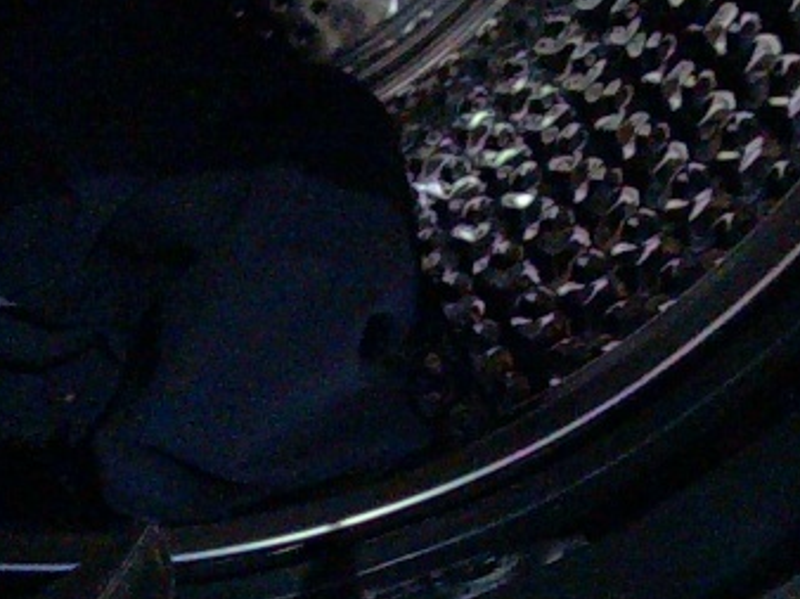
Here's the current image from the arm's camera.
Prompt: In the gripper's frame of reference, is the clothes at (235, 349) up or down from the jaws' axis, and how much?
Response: down: 7.3 centimetres

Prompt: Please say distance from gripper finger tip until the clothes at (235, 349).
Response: 21.6 centimetres

